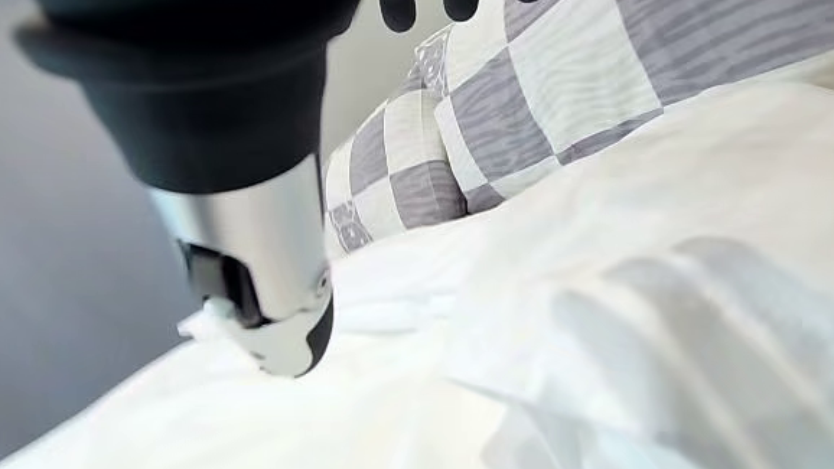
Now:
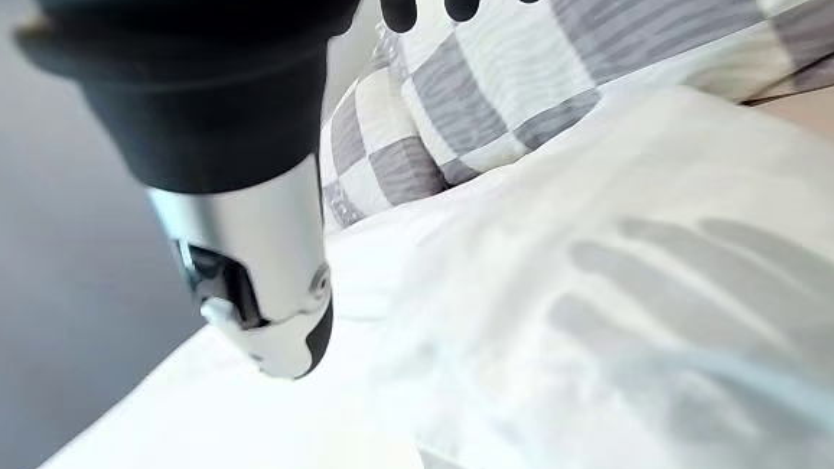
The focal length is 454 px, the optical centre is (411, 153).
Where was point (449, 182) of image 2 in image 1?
[470, 211]
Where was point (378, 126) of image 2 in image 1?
[404, 147]
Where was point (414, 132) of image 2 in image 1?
[442, 155]
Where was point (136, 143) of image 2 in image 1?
on the gripper
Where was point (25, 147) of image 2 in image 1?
[31, 133]
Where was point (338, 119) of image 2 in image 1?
[361, 138]
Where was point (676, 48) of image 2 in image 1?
[760, 65]
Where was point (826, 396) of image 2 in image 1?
out of view
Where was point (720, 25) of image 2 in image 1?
[812, 43]
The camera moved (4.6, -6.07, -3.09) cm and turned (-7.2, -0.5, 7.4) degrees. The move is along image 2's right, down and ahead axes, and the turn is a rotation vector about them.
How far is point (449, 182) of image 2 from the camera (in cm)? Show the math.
Match in image 1: (470, 211)
Lens distortion: small
Corrected for the turn = (470, 211) rotated by (7.2, 0.5, -7.4) degrees = (477, 146)
Disparity in y = 146 - 182 = -36 px
Pixels from centre = 146 - 153 = -7 px
Depth = (focal length × move down - pixels from centre × move ahead) / disparity = (454 × (-6.07) - (-7) × (-3.09)) / (-36) = (-2755.78 - 21.63) / (-36) = -2777.41 / (-36) = 77.2 cm
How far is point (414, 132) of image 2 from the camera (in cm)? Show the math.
Match in image 1: (442, 155)
Lens distortion: small
Corrected for the turn = (442, 155) rotated by (7.2, 0.5, -7.4) degrees = (443, 93)
Disparity in y = 93 - 132 = -39 px
Pixels from centre = 93 - 153 = -60 px
Depth = (focal length × move down - pixels from centre × move ahead) / disparity = (454 × (-6.07) - (-60) × (-3.09)) / (-39) = (-2755.78 - 185.4) / (-39) = -2941.18 / (-39) = 75.4 cm
